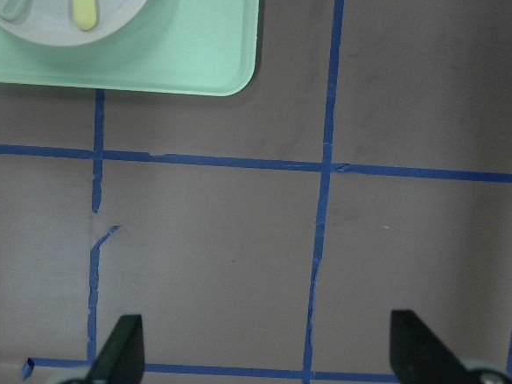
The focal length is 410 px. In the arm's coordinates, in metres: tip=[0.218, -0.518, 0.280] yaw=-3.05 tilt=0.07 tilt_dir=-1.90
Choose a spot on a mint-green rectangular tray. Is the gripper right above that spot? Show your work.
Mint-green rectangular tray: pixel (190, 43)
Where the gripper would land: (240, 219)
Error right in the picture ≈ -0.046 m
Error up in the picture ≈ 0.184 m
Picture right, in the arm's axes = (cos(yaw), sin(yaw)) = (cos(-3.05), sin(-3.05)) = (-0.996, -0.091)
Picture up, in the arm's axes = (-sin(yaw), cos(yaw)) = (0.091, -0.996)
Move = error right × picture right + error up × picture up = -0.046 × (-0.996, -0.091) + 0.184 × (0.091, -0.996) = (0.063, -0.179) m
Goal = tip + move = (0.218, -0.518) + (0.063, -0.179) = (0.281, -0.697) m
Distance to move = √(0.063² + (-0.179)²) = 0.190 m
Lined up (within 0.02 m)? 0.190 ≥ 0.02, so no
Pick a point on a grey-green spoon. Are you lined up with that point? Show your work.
Grey-green spoon: pixel (13, 7)
Where the gripper would land: (240, 219)
Error right in the picture ≈ -0.223 m
Error up in the picture ≈ 0.223 m
Picture right, in the arm's axes = (cos(yaw), sin(yaw)) = (cos(-3.05), sin(-3.05)) = (-0.996, -0.091)
Picture up, in the arm's axes = (-sin(yaw), cos(yaw)) = (0.091, -0.996)
Move = error right × picture right + error up × picture up = -0.223 × (-0.996, -0.091) + 0.223 × (0.091, -0.996) = (0.242, -0.202) m
Goal = tip + move = (0.218, -0.518) + (0.242, -0.202) = (0.460, -0.720) m
Distance to move = √(0.242² + (-0.202)²) = 0.315 m
Lined up (within 0.02 m)? 0.315 ≥ 0.02, so no
